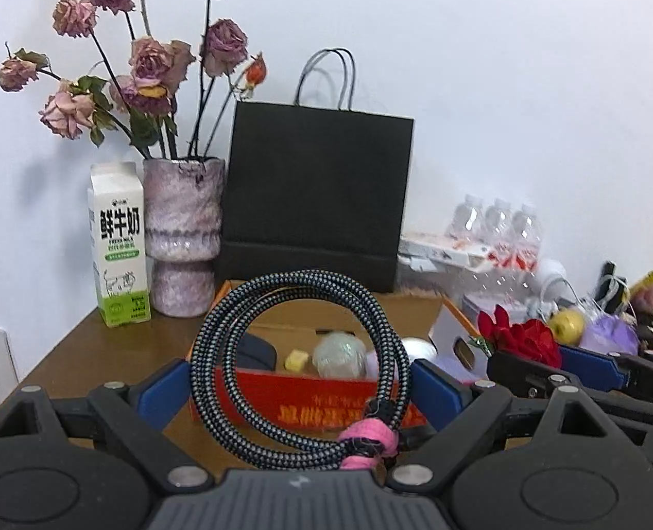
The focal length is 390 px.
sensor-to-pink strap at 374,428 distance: 12.0 cm
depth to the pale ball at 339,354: 41.2 cm
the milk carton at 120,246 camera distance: 47.8 cm
